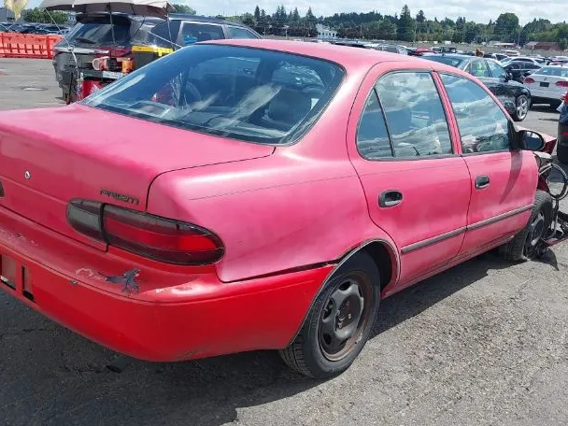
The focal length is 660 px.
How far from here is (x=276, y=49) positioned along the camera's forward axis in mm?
3817

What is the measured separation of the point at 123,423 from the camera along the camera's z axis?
2937mm

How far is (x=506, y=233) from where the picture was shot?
15.9 ft

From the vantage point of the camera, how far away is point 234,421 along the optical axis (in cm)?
302

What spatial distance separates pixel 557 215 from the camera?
19.7 feet

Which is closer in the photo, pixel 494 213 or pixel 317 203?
pixel 317 203

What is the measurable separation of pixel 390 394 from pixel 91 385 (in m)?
1.49

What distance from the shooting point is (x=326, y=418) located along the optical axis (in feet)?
10.2

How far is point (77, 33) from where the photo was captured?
11032 millimetres

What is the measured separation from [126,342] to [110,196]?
1.89 ft

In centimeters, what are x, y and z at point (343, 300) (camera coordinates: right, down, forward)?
(30, 44, 335)

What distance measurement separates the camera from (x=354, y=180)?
320cm

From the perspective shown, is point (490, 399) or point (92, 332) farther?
point (490, 399)

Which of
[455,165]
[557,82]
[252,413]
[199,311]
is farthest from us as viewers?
[557,82]

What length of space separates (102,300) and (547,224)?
4.34 metres

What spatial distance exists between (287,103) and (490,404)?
72.2 inches

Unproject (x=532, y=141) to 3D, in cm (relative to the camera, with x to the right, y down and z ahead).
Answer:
(179, -52, 478)

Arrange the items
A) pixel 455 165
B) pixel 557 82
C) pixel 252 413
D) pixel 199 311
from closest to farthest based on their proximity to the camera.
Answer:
pixel 199 311, pixel 252 413, pixel 455 165, pixel 557 82

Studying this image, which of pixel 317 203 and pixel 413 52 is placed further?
pixel 413 52

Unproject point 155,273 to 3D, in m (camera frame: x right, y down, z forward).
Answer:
(-0.50, 0.24, 2.59)

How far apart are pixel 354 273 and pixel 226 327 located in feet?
2.91

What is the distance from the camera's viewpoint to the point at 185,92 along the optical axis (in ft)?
11.7

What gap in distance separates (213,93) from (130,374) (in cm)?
150
